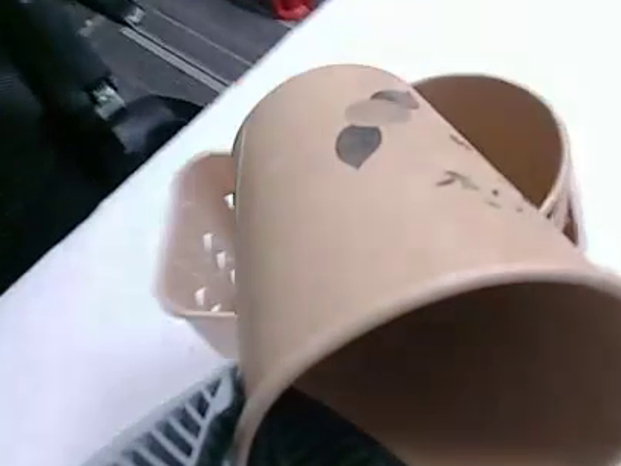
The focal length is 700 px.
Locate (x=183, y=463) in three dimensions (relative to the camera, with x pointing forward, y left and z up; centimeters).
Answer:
(9.9, 1.8, -3.3)

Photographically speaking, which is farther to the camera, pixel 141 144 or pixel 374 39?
pixel 141 144

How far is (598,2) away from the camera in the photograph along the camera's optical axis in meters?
0.44

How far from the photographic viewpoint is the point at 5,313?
16.64 inches

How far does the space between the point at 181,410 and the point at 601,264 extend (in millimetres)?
304

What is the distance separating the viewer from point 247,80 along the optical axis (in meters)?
0.47

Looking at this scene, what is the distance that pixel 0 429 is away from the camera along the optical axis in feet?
1.27

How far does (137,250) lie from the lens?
16.70 inches

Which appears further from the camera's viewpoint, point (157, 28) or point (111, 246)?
point (157, 28)

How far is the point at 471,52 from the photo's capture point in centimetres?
43.7

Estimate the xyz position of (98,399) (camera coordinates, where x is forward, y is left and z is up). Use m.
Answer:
(0.384, 0.118, -0.093)

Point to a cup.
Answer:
(407, 250)

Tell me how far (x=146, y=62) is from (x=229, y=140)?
1.20 metres

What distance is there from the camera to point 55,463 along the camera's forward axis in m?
0.37

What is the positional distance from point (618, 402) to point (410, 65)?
0.34m

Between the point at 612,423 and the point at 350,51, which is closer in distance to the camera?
the point at 612,423

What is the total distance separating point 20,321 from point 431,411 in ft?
1.08

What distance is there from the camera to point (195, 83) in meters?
1.49
